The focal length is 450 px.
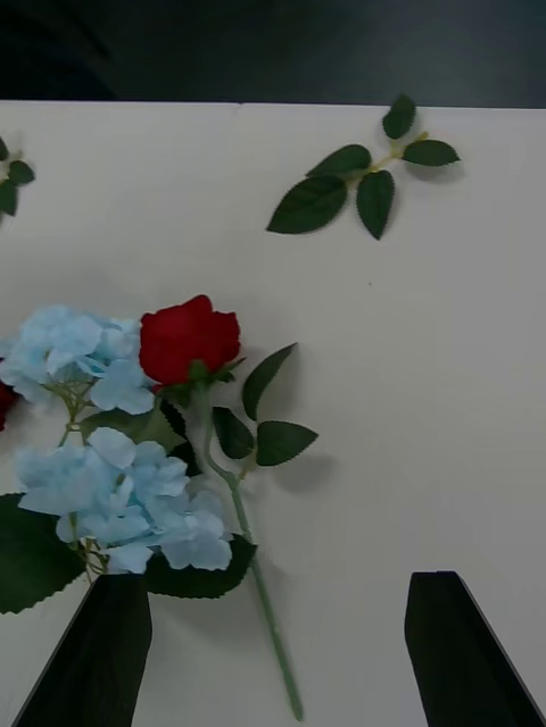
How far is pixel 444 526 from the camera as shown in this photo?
0.968 feet

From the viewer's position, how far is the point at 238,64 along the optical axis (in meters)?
1.486

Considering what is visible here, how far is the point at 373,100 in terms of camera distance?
127.0 cm

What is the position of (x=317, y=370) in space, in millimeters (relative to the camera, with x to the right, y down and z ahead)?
(40, 5, 352)

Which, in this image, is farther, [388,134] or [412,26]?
[412,26]

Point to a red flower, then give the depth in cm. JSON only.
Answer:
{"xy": [191, 336], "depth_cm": 33.2}

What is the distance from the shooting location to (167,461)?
34.5 centimetres

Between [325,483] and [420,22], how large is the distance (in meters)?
1.482

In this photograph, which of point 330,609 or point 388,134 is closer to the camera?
point 330,609

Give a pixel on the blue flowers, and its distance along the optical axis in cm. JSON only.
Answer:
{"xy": [125, 494], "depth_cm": 28.8}

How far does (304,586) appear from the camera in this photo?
0.320 metres

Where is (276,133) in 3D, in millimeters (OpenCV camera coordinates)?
(9, -218, 418)

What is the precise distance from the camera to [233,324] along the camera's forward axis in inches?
14.01

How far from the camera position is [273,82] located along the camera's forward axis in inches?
55.80

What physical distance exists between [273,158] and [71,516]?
1.126 ft

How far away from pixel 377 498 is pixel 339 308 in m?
0.147

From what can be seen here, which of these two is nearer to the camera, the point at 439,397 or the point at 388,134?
the point at 439,397

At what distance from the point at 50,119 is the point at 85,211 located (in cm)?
16.9

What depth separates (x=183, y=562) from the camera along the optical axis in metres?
0.288
